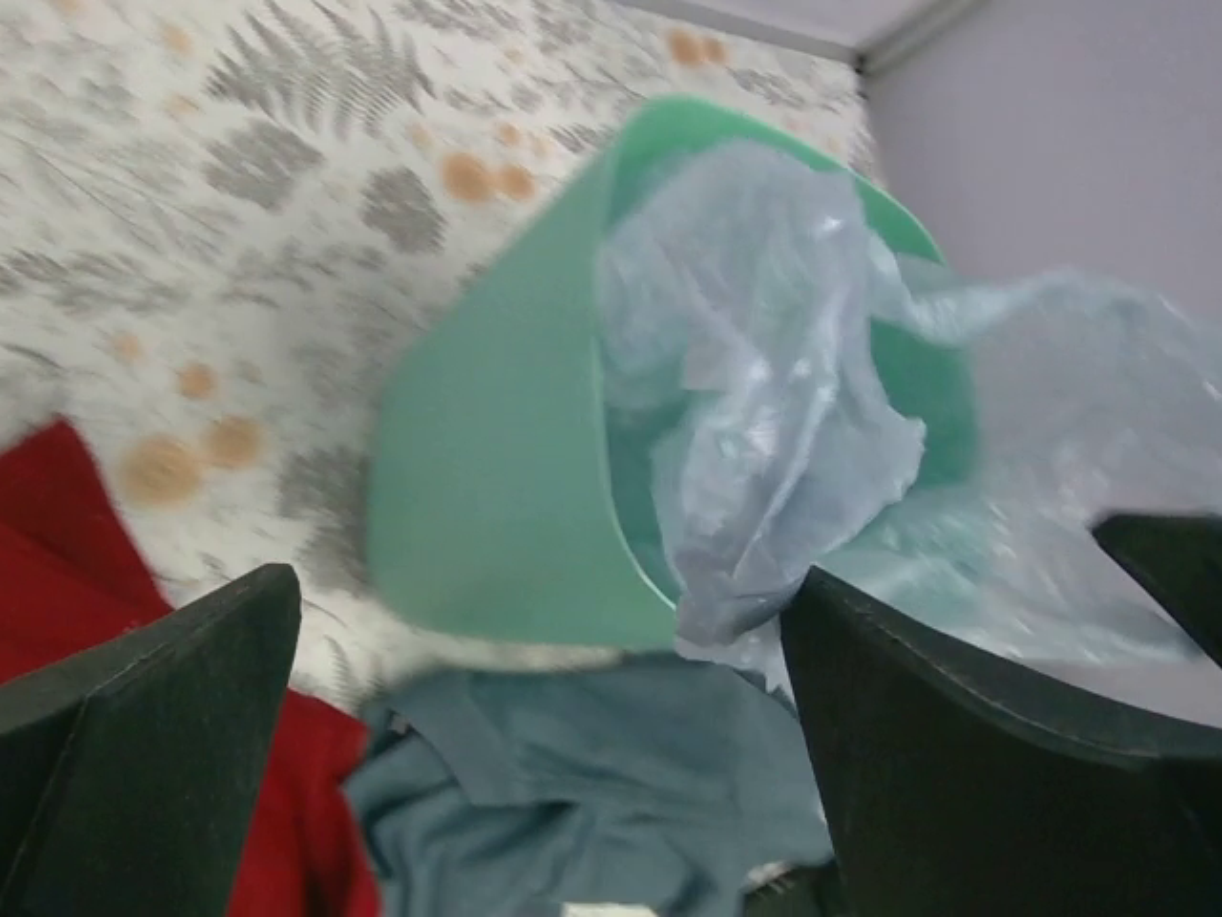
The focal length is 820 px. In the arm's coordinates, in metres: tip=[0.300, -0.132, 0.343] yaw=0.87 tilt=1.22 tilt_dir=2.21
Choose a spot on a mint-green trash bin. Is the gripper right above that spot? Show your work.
Mint-green trash bin: at (497, 549)
Spot straight below the gripper: (205, 652)
Gap right in the picture ≈ 0.081 m
Gap up in the picture ≈ 0.038 m
Picture right, in the arm's axes = (cos(yaw), sin(yaw)) = (cos(0.87), sin(0.87)) = (0.645, 0.764)
Picture up, in the arm's axes = (-sin(yaw), cos(yaw)) = (-0.764, 0.645)
Move = gap right × picture right + gap up × picture up = 0.081 × (0.645, 0.764) + 0.038 × (-0.764, 0.645) = (0.023, 0.086) m
Goal = tip + move = (0.300, -0.132) + (0.023, 0.086) = (0.323, -0.046) m
Length of the move = √(0.023² + 0.086²) = 0.089 m
Lined up (within 0.02 m)? 0.089 ≥ 0.02, so no
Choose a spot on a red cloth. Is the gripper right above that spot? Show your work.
Red cloth: at (12, 581)
Spot straight below the gripper: (205, 652)
Gap right in the picture ≈ -0.088 m
Gap up in the picture ≈ 0.022 m
Picture right, in the arm's axes = (cos(yaw), sin(yaw)) = (cos(0.87), sin(0.87)) = (0.645, 0.764)
Picture up, in the arm's axes = (-sin(yaw), cos(yaw)) = (-0.764, 0.645)
Move = gap right × picture right + gap up × picture up = -0.088 × (0.645, 0.764) + 0.022 × (-0.764, 0.645) = (-0.074, -0.053) m
Goal = tip + move = (0.300, -0.132) + (-0.074, -0.053) = (0.226, -0.185) m
Length of the move = √((-0.074)² + (-0.053)²) = 0.091 m
Lined up (within 0.02 m)? 0.091 ≥ 0.02, so no
